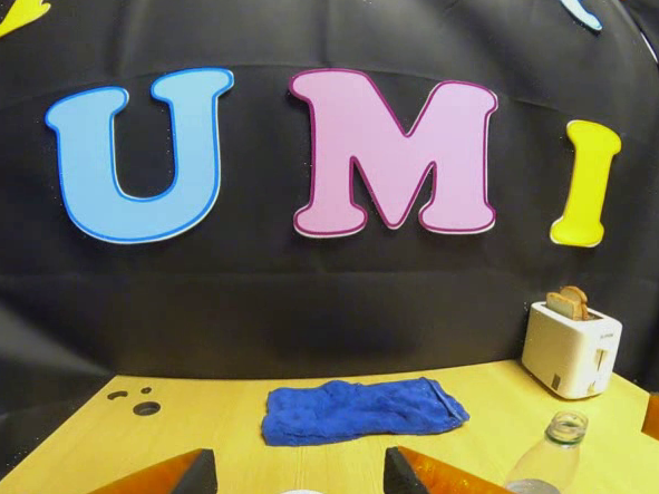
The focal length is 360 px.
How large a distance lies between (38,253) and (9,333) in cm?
22.9

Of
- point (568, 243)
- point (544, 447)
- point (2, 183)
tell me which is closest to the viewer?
point (544, 447)

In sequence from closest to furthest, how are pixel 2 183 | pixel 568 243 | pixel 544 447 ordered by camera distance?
pixel 544 447
pixel 2 183
pixel 568 243

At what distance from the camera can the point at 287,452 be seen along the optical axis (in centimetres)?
44.0

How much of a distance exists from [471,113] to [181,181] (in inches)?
19.51

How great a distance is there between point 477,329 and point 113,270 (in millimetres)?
717

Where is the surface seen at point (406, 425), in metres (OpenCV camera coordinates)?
(0.130, 0.314, 0.485)

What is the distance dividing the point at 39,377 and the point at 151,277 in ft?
1.339

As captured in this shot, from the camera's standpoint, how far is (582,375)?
0.481m

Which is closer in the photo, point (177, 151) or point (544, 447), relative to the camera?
point (544, 447)

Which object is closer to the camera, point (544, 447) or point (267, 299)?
point (544, 447)

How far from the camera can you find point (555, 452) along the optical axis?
16.9 cm

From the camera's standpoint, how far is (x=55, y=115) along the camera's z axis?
0.443m

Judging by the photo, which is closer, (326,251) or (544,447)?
(544,447)

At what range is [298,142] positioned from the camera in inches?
20.88

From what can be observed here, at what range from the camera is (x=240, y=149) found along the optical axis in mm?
522

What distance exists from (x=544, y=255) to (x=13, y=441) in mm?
1249

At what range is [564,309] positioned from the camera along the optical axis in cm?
56.3

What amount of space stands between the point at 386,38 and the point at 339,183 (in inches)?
12.36

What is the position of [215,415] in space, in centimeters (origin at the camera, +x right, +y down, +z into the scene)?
(-19.7, 33.4, 53.3)

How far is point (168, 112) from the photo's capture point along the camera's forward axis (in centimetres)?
48.8

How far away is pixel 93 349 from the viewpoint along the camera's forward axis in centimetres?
58.9

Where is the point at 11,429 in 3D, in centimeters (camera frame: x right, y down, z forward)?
(-70.3, 43.9, 43.9)
